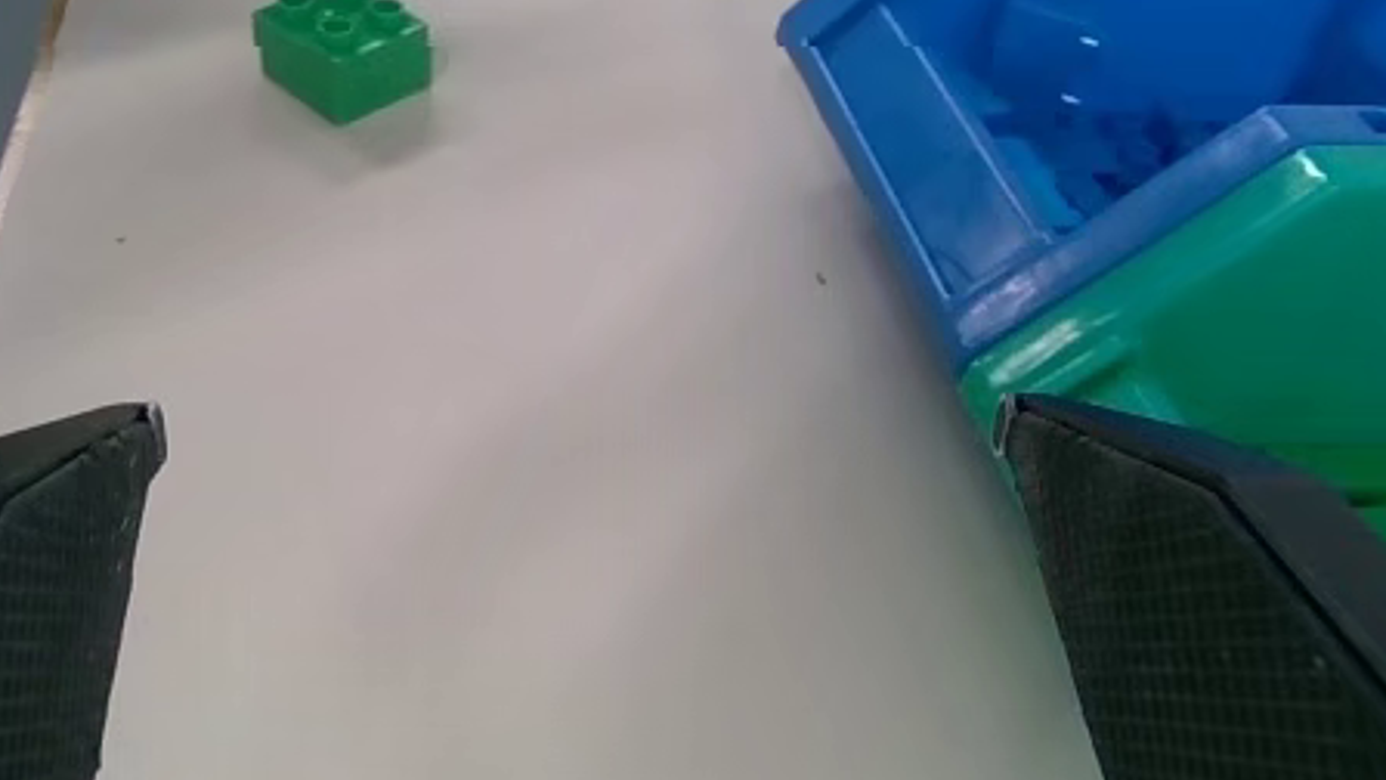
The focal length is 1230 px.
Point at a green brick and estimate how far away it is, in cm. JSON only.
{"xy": [344, 44], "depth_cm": 29.2}
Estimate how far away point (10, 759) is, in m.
0.069
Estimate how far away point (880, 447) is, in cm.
23.4
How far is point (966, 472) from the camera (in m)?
0.231
